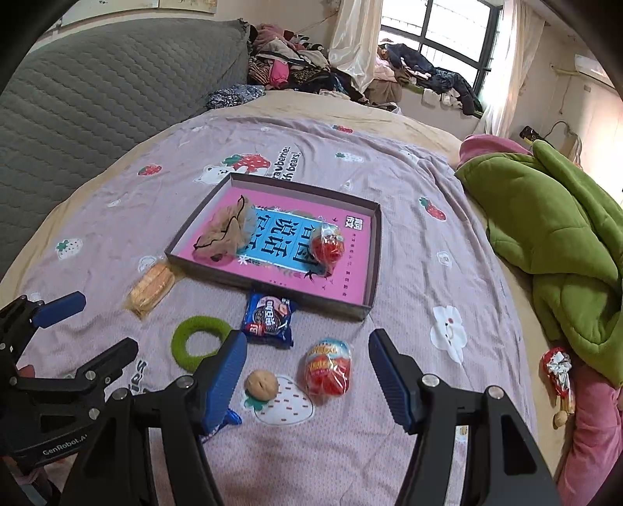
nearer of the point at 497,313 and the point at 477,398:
point at 477,398
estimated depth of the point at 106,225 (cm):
34.9
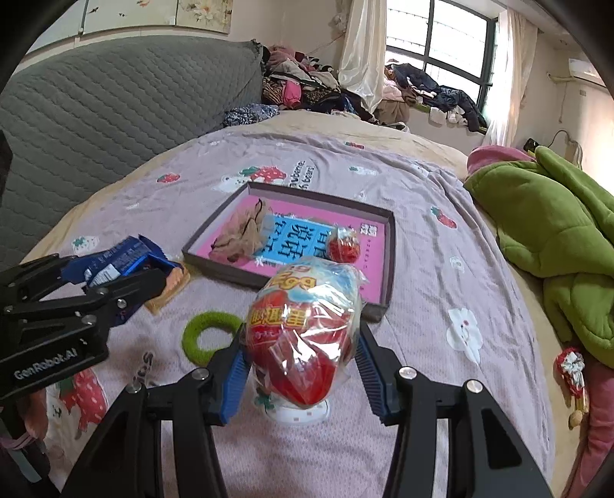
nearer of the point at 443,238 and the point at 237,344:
point at 237,344
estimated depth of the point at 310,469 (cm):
15.6
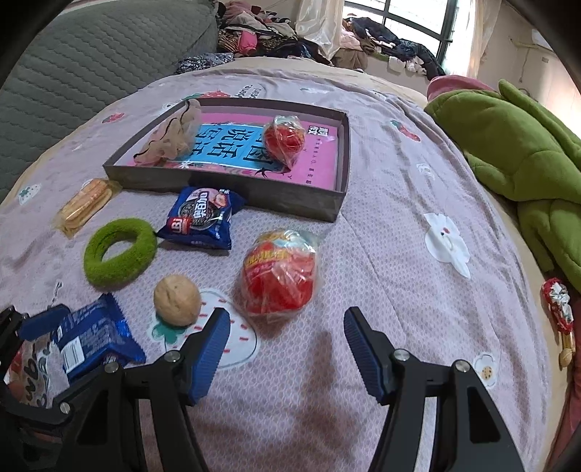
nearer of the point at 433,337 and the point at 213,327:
point at 213,327
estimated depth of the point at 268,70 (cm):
56.7
